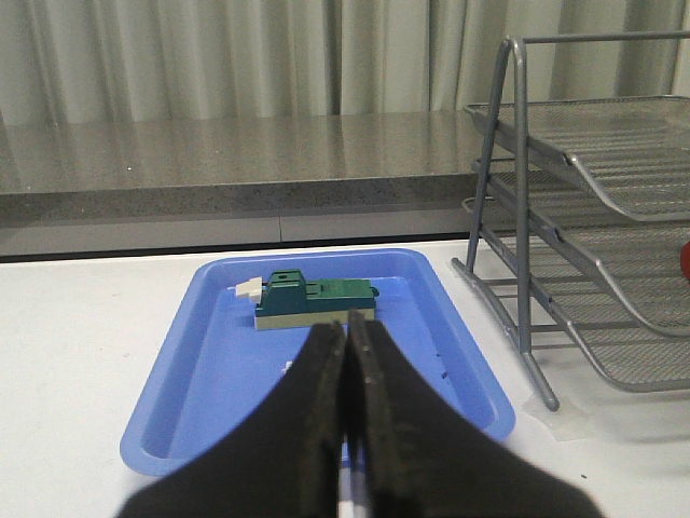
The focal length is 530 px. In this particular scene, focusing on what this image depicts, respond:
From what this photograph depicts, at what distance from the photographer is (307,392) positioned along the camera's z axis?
0.285 feet

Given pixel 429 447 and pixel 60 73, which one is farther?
pixel 60 73

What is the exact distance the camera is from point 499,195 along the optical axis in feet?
1.709

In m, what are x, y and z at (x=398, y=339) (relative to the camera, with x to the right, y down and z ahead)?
(0.050, 0.099, 0.500)

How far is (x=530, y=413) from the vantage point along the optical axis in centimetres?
40.2

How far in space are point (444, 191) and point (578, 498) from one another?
2.209ft

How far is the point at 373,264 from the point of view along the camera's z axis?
0.626 meters

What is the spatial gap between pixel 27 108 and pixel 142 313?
0.943 meters

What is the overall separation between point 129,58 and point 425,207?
0.897 metres

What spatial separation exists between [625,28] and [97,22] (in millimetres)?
1257

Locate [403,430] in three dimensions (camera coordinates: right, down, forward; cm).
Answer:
(0.8, 2.7, 7.4)

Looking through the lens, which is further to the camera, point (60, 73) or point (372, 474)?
point (60, 73)

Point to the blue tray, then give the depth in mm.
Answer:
[171,410], 401 mm

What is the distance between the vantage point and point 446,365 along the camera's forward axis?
0.451m

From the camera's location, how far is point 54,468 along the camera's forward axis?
0.369m

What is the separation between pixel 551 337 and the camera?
1.630 ft

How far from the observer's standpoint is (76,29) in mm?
1217

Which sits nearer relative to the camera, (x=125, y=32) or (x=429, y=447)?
(x=429, y=447)
